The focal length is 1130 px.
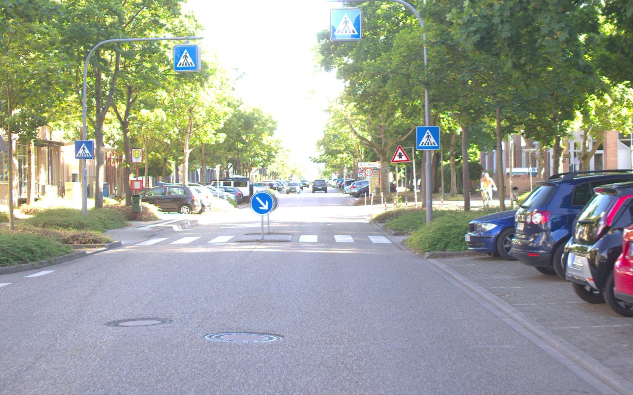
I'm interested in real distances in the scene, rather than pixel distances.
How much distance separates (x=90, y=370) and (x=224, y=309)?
434 centimetres

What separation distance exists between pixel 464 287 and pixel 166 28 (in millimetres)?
26827

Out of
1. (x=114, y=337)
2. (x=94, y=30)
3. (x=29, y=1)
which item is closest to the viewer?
(x=114, y=337)

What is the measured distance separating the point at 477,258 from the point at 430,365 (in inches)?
530

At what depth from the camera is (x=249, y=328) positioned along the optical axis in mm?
11767

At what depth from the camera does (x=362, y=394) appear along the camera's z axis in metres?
8.17

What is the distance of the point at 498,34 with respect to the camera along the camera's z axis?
18411 mm

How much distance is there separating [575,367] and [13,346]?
5235mm

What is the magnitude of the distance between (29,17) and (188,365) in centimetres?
1626

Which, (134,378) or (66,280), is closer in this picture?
(134,378)

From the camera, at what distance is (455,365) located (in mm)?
9559

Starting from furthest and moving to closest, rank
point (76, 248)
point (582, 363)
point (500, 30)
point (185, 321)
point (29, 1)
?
point (76, 248) → point (29, 1) → point (500, 30) → point (185, 321) → point (582, 363)

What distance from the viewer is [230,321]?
12.4m

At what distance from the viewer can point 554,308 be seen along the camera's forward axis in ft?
44.4

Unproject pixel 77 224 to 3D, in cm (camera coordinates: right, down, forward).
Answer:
(-731, 95, 3495)

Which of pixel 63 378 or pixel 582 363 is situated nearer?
pixel 63 378

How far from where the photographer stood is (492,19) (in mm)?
18225

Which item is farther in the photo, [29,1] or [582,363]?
[29,1]

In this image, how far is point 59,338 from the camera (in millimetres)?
11306

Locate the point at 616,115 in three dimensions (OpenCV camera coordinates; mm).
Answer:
(13596, -3501, 50841)

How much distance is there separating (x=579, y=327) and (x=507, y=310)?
6.50ft

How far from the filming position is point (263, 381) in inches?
339

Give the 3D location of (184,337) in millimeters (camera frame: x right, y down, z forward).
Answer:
(-1262, 1392, 10962)
